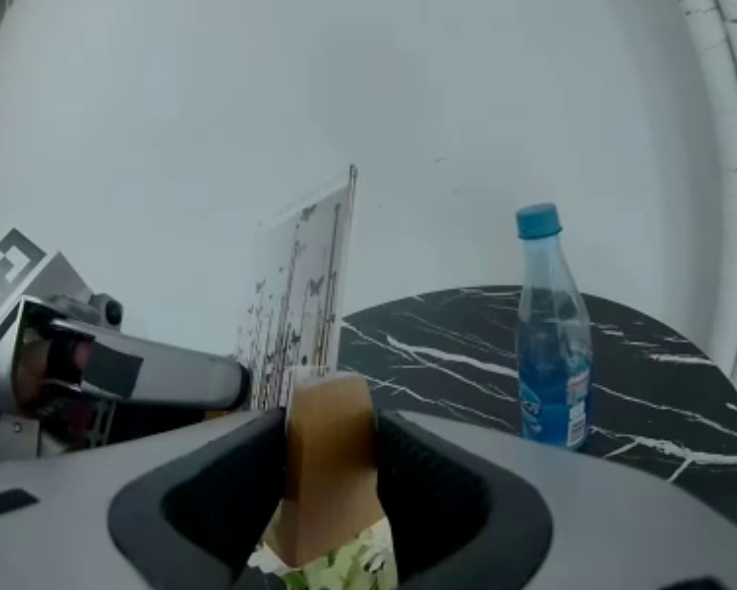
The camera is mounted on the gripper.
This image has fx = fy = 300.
what depth is the spot at pixel (203, 136) at
I need it in cm. Digits only. -> 63.0
Determine whether the spot at pixel (250, 111) or the spot at pixel (370, 48) is closer to the camera. -> spot at pixel (370, 48)
closest to cam between the spot at pixel (488, 421) and the spot at pixel (252, 201)? -> spot at pixel (488, 421)
How far is the spot at pixel (252, 201) to the spot at pixel (488, 421)? I need it in cm. Digits only. -> 67.4
How far is the spot at pixel (250, 111) to the spot at pixel (221, 299)? I need it in cm. Digits only. -> 52.6
